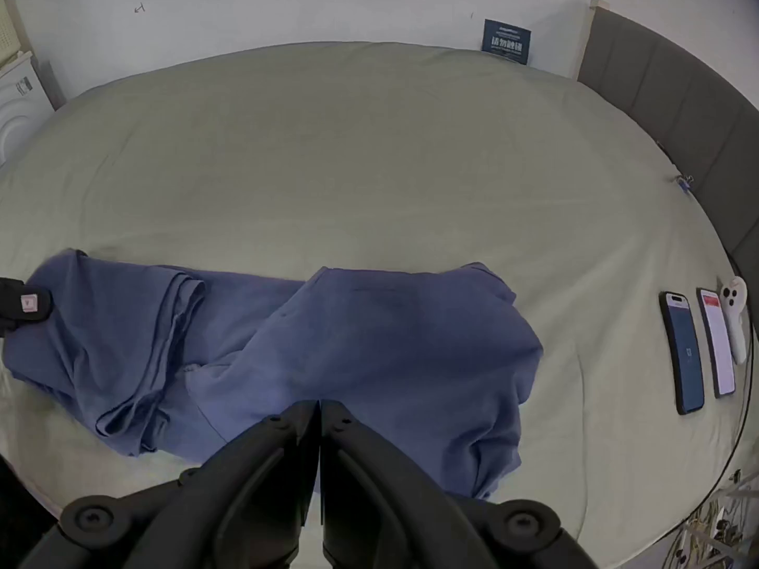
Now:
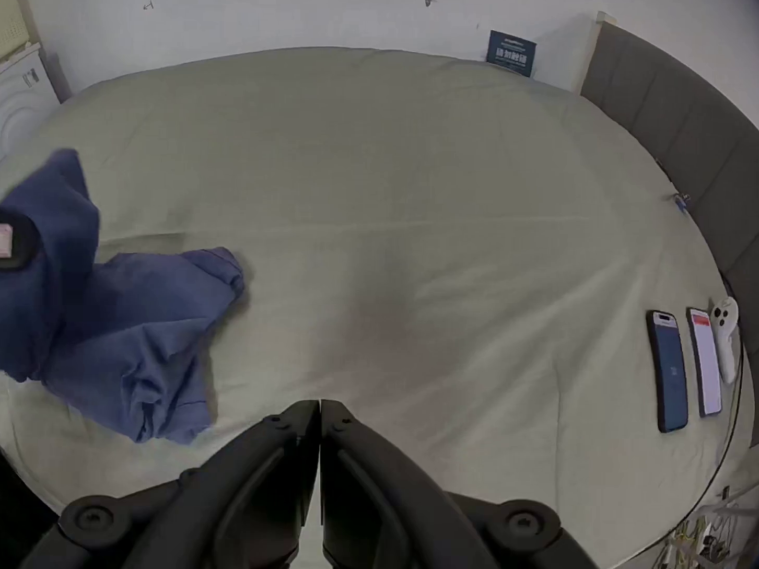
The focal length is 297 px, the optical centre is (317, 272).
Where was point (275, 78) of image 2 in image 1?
[269, 75]
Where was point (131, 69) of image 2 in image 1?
[124, 74]
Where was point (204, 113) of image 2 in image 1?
[199, 111]
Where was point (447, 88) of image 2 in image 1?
[445, 76]
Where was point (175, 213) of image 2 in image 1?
[173, 212]
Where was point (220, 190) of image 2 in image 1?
[218, 187]
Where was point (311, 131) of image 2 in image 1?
[309, 124]
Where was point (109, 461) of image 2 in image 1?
[113, 472]
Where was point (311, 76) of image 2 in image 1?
[306, 71]
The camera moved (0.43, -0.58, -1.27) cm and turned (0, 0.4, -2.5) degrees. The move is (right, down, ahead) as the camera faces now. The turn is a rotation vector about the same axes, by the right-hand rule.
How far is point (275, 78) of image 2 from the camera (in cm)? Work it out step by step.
In image 1: (269, 75)
Lens distortion: too large to triangulate
Estimated depth ≈ 57.1 cm
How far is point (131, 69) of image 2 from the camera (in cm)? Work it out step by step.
In image 1: (124, 74)
Lens distortion: too large to triangulate
Estimated depth ≈ 90.0 cm
